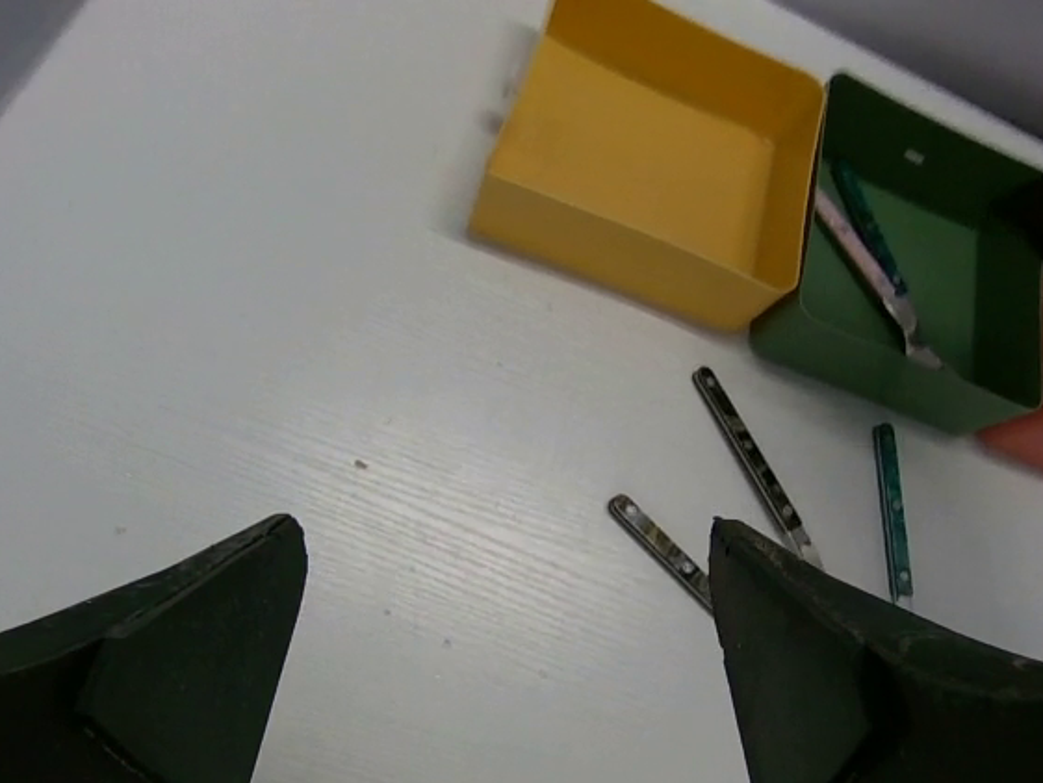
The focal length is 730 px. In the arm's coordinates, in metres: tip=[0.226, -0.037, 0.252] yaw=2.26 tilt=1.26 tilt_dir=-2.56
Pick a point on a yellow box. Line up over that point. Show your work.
Yellow box: pixel (648, 167)
Going straight down, the gripper lands at: (373, 645)
Gap right in the picture ≈ 0.161 m
Gap up in the picture ≈ 0.327 m
Picture right, in the arm's axes = (cos(yaw), sin(yaw)) = (cos(2.26), sin(2.26)) = (-0.636, 0.772)
Picture up, in the arm's axes = (-sin(yaw), cos(yaw)) = (-0.772, -0.636)
Move = gap right × picture right + gap up × picture up = 0.161 × (-0.636, 0.772) + 0.327 × (-0.772, -0.636) = (-0.355, -0.084) m
Goal = tip + move = (0.226, -0.037) + (-0.355, -0.084) = (-0.129, -0.121) m
Distance to move = √((-0.355)² + (-0.084)²) = 0.365 m
Already lined up (within 0.02 m)? 0.365 ≥ 0.02, so no
